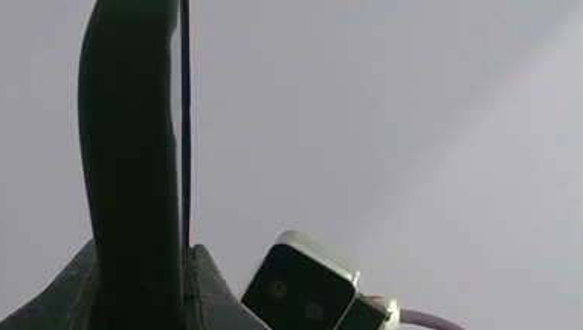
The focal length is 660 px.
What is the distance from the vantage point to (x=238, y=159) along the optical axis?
0.818 m

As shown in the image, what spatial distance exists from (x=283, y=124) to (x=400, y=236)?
0.197 metres

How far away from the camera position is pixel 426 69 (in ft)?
2.866

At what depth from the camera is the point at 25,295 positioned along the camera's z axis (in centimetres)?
75.0

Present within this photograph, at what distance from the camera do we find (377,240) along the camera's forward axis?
0.830 meters

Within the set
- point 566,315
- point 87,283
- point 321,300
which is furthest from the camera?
point 566,315

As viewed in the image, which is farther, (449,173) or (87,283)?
(449,173)

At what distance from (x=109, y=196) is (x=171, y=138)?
1.1 centimetres

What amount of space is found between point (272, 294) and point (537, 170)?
65.5 cm

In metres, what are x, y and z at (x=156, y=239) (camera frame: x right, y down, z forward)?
(-0.018, 0.010, 0.086)

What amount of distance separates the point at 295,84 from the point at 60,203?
32.8cm

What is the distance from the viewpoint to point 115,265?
8.7 cm

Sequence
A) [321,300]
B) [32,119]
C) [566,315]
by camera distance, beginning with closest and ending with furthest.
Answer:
1. [321,300]
2. [32,119]
3. [566,315]

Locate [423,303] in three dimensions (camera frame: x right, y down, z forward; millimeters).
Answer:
(154, 166, 827)

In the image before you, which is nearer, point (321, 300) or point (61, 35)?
point (321, 300)

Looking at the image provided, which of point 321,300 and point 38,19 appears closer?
point 321,300

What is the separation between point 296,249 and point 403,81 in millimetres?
602

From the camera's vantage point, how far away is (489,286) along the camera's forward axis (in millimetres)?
844

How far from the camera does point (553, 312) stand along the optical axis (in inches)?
33.49

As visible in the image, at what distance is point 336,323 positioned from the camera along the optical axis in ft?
0.972

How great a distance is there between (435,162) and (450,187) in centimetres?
3.5

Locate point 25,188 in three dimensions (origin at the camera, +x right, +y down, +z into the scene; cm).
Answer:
(-32.6, 2.9, 77.0)

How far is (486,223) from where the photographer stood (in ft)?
2.807
